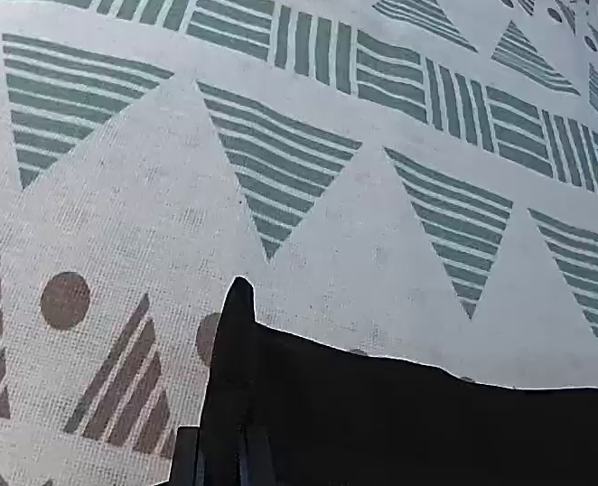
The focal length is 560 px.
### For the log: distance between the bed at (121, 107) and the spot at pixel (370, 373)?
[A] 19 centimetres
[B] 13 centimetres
[B] 13 centimetres

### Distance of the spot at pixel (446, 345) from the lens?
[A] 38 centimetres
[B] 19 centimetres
[B] 19 centimetres

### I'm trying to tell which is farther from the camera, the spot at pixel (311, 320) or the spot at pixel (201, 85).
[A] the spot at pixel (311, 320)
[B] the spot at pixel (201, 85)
[B] the spot at pixel (201, 85)

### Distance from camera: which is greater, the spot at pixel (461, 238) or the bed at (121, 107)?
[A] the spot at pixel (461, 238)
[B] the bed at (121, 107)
[A] the spot at pixel (461, 238)

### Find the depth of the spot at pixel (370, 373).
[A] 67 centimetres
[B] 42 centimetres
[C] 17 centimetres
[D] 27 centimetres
[C] 17 centimetres

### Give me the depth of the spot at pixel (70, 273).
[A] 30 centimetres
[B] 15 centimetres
[B] 15 centimetres

